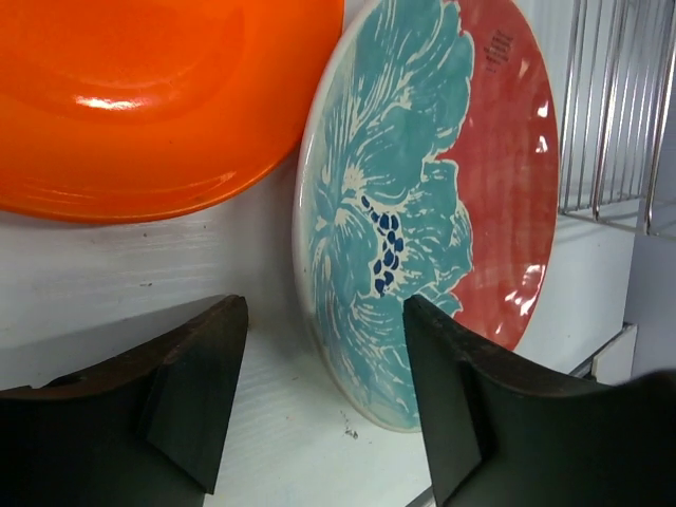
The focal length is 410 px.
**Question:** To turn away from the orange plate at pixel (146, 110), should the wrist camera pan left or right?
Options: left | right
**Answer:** right

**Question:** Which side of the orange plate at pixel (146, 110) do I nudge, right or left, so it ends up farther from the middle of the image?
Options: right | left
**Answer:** right

